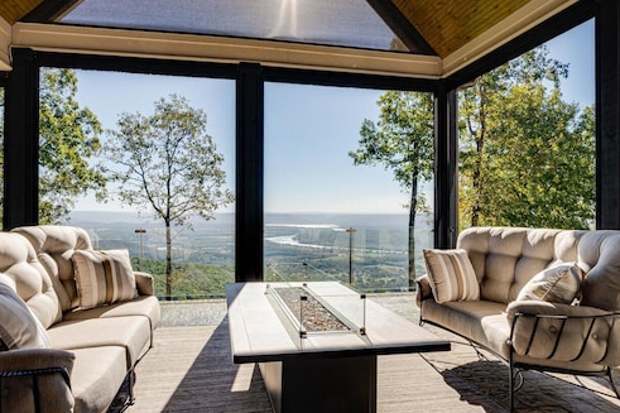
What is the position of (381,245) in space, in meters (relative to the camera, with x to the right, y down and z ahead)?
(0.97, 0.53, 5.47)

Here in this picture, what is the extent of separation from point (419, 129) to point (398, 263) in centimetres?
191

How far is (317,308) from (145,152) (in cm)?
327

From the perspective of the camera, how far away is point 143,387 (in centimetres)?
272

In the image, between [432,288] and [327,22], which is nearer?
[432,288]

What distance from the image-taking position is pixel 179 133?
492cm

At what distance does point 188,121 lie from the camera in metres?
4.93

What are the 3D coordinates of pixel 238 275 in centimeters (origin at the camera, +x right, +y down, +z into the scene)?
(-89, 85, 487)

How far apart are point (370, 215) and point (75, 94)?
155 inches

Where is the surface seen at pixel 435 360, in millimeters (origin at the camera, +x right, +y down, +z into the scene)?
(1022, 1268, 3322)

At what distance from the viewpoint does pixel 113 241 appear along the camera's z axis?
462 centimetres

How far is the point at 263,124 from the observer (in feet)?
16.4

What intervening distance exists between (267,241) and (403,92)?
2.83m

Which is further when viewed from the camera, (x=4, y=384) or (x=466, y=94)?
(x=466, y=94)

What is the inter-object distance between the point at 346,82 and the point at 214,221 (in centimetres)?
247

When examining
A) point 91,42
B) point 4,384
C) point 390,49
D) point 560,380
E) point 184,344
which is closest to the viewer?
point 4,384

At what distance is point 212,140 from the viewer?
16.3ft

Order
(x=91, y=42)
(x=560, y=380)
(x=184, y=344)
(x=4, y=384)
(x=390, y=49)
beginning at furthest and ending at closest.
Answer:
(x=390, y=49)
(x=91, y=42)
(x=184, y=344)
(x=560, y=380)
(x=4, y=384)

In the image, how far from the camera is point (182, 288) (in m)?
4.95

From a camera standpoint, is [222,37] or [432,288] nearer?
[432,288]

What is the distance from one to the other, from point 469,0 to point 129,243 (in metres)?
4.77

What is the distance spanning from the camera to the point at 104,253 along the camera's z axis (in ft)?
10.6

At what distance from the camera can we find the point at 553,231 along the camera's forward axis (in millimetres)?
3190
